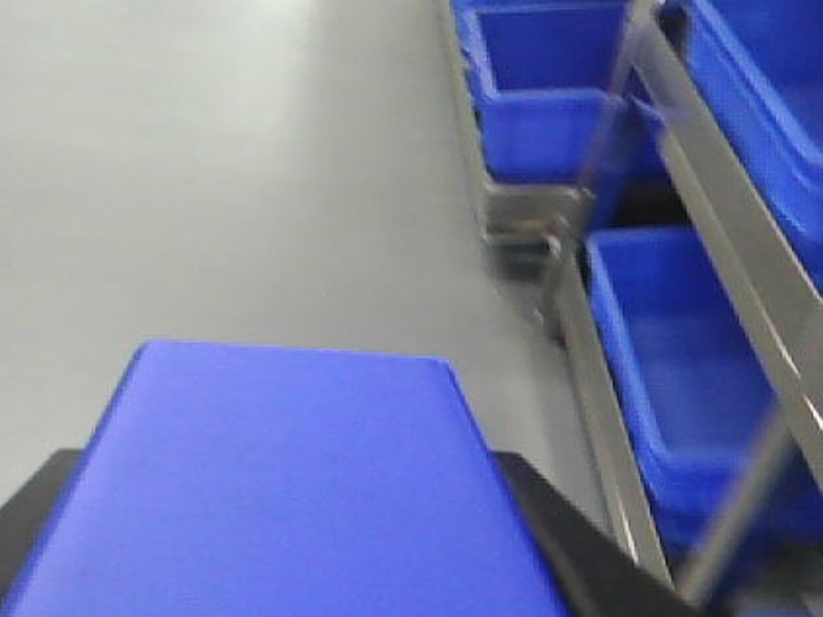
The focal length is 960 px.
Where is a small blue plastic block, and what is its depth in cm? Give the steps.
Location: (285, 580)
Endpoints: (28, 561), (539, 561)
Apparent span = 539 − 28 = 511 px
Actual span ≈ 4.7 cm
Depth = focal length × actual span ÷ apparent span = 960 × 4.7 ÷ 511 = 8.8 cm
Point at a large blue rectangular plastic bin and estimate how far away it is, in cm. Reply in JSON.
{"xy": [800, 49], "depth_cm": 118.9}
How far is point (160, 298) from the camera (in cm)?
167.4
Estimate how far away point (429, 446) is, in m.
0.107
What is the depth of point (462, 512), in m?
0.097
